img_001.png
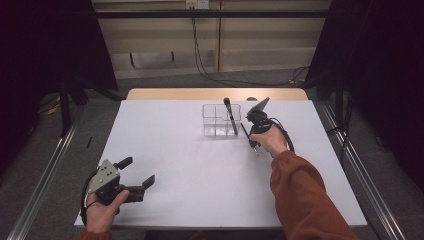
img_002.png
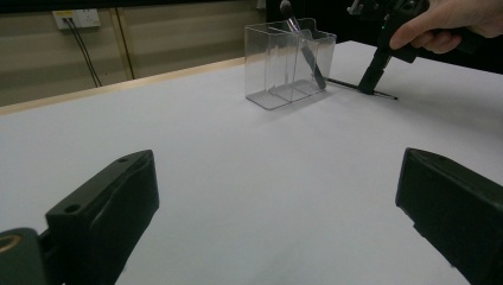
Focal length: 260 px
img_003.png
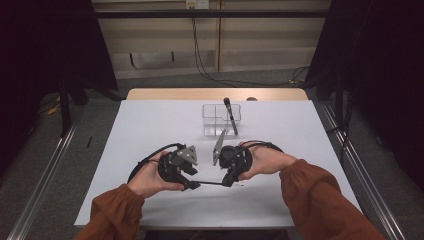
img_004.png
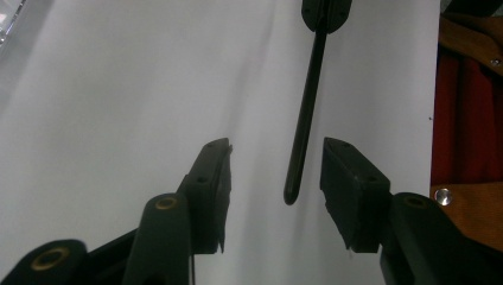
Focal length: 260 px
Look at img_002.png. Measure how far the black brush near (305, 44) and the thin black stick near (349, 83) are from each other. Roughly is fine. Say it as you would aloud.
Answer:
thirteen centimetres
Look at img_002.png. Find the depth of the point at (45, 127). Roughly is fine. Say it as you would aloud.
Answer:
thirty-one centimetres
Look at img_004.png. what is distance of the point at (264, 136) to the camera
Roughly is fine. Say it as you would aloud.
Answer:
seventeen centimetres
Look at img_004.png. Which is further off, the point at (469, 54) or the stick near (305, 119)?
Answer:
the point at (469, 54)
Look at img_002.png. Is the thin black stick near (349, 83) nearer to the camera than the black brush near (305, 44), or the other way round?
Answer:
the black brush
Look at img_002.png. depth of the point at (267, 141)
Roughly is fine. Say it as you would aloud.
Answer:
twenty-nine centimetres
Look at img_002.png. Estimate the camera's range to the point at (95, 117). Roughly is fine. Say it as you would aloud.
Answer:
thirty-three centimetres
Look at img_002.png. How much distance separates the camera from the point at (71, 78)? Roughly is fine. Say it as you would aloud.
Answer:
one hundred twenty-four centimetres
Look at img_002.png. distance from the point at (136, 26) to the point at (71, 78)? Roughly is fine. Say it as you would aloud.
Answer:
forty centimetres
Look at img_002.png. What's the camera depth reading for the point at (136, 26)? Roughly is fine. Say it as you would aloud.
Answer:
one hundred thirty-two centimetres
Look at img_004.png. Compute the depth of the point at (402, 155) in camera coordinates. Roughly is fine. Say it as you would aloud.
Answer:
seventeen centimetres
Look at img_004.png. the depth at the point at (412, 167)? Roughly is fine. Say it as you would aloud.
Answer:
seventeen centimetres
